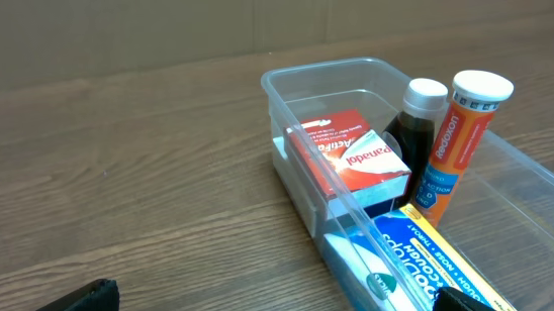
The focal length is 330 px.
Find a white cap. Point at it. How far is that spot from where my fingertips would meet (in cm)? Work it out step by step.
Where the fingertips would meet: pixel (271, 298), depth ≈ 9.5 cm
White cap: pixel (427, 91), depth ≈ 24.7 cm
Ahead = object depth − fingertip depth = 24.7 − 9.5 = 15.2 cm
Right of the fingertips ≈ 11.6 cm
Down from the fingertips ≈ -10.3 cm
Total distance = √(ahead² + right² + down²) = √(15.2² + 11.6² + (-10.3)²) = 21.7 cm
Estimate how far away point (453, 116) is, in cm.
21.9
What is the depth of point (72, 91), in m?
0.491
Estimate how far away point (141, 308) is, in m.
0.241
